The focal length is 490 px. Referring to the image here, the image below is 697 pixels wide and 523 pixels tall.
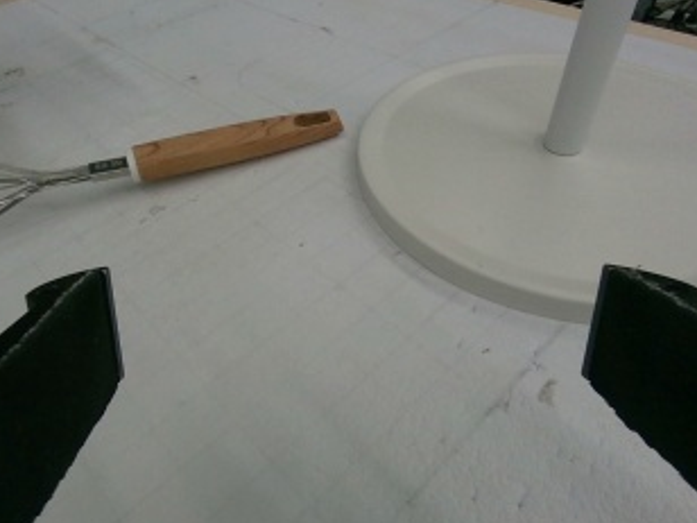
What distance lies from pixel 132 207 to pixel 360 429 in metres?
0.168

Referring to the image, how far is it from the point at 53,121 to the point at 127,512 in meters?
0.272

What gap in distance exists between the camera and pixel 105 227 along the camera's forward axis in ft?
0.791

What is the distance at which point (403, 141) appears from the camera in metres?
0.268

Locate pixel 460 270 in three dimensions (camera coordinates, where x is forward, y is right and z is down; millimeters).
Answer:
(209, 45, 4)

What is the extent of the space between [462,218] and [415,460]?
109 mm

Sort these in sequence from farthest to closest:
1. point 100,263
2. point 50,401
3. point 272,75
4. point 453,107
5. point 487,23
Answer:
point 487,23 → point 272,75 → point 453,107 → point 100,263 → point 50,401

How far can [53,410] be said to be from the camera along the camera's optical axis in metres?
0.067

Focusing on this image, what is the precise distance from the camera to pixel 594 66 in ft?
0.745

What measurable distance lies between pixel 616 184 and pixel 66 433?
24.6 centimetres

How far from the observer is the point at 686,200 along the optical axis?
233 mm

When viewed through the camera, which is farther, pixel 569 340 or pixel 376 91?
pixel 376 91

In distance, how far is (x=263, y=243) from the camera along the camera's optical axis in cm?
23.2

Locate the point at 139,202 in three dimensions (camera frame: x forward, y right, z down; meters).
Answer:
(0.254, -0.112, -0.032)

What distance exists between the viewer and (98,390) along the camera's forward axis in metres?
0.080

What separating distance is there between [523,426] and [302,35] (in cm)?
33.8

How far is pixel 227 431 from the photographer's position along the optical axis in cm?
16.9

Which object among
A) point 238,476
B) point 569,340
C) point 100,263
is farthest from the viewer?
point 100,263

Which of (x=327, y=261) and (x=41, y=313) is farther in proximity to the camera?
(x=327, y=261)

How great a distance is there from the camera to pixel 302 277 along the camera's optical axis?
0.714 ft

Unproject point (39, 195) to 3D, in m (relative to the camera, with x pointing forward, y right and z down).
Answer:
(0.259, -0.173, -0.037)

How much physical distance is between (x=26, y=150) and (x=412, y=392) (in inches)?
10.93

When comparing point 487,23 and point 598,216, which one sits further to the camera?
point 487,23
